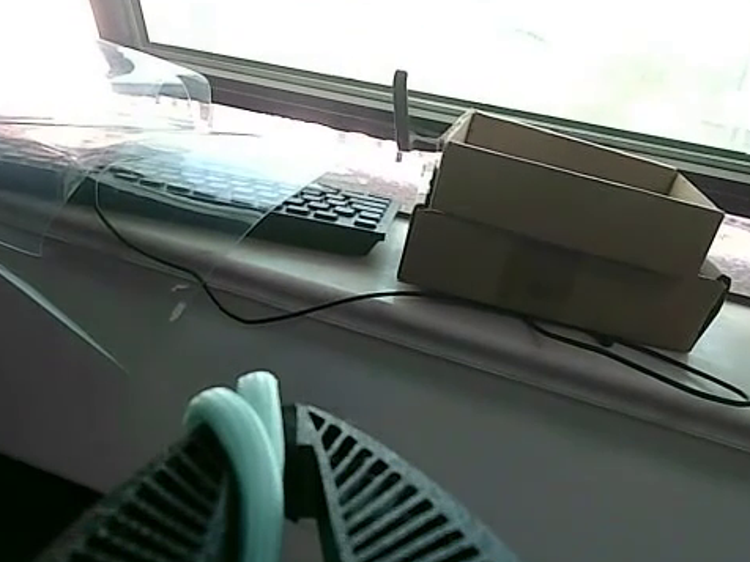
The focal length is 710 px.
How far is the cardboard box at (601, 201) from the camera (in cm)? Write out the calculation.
Real span: about 15.5 cm
Opposite edges: (443, 157), (715, 234)
Apparent span = sqrt((715 - 443)^2 + (234 - 157)^2) = 283 px
Distance = focal length * real span / apparent span = 710 * 15.5 / 283 = 38.9 cm
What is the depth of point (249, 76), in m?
1.03
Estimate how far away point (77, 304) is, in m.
0.56
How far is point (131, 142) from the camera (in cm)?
61.2
